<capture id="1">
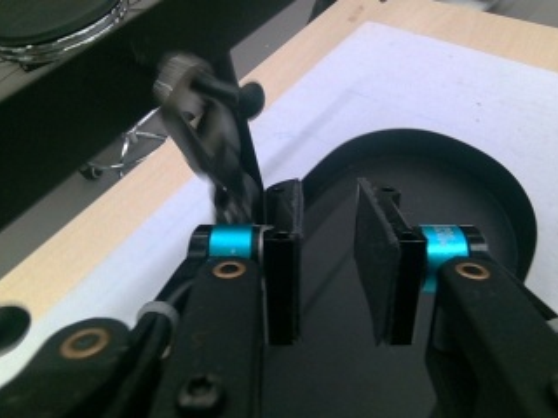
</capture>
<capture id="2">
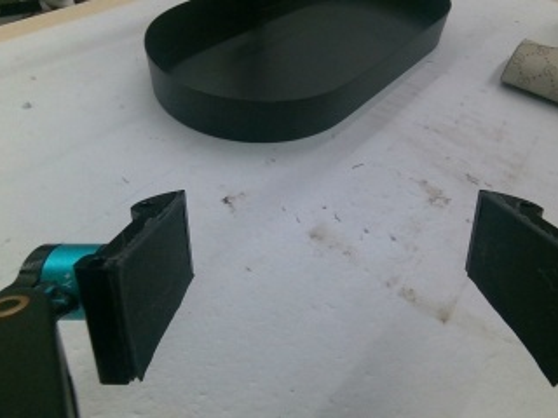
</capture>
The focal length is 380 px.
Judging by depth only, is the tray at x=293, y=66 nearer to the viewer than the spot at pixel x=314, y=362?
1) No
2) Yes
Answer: 1) No
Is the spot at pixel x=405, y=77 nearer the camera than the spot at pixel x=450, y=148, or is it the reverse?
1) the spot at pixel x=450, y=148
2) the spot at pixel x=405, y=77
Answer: 1) the spot at pixel x=450, y=148
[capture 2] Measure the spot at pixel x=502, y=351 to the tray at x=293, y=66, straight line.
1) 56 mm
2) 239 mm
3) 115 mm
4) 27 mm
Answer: 2) 239 mm
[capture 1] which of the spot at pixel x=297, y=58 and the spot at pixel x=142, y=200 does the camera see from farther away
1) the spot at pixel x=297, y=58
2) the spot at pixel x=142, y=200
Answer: 1) the spot at pixel x=297, y=58
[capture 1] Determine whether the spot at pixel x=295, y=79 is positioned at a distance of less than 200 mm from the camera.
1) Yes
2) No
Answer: 2) No
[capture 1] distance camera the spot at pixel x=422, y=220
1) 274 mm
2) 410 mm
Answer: 1) 274 mm
